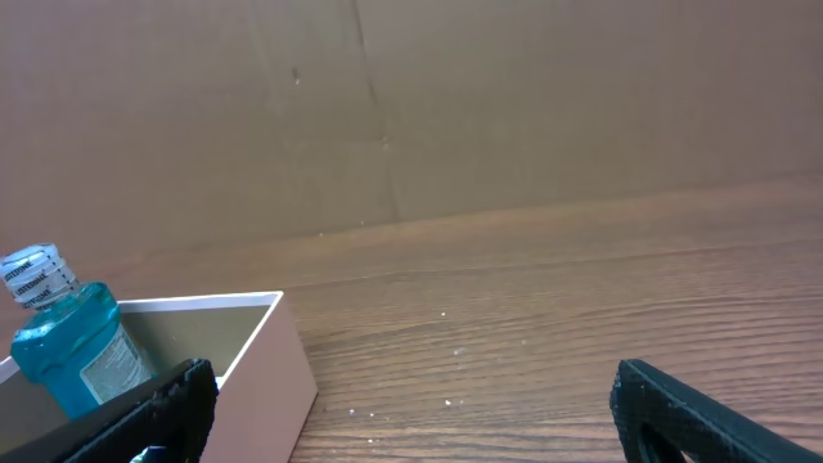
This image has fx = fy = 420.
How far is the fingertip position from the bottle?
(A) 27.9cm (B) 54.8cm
(A)
